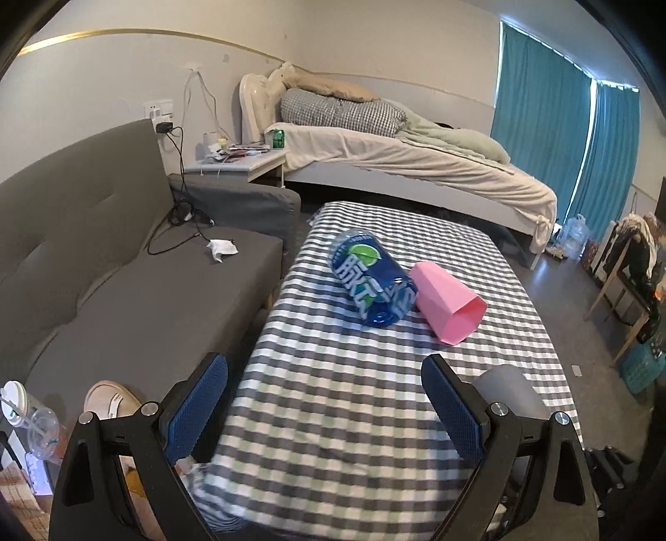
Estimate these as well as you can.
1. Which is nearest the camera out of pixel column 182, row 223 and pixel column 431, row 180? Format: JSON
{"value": "pixel column 182, row 223"}
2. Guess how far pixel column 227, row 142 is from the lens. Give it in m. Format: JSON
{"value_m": 1.26}
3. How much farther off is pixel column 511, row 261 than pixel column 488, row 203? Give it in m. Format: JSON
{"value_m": 0.19}
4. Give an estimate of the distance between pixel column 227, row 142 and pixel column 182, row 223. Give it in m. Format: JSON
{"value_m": 0.71}
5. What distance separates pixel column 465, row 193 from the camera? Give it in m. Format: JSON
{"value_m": 1.28}
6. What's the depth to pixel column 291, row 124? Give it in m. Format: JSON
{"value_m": 1.41}
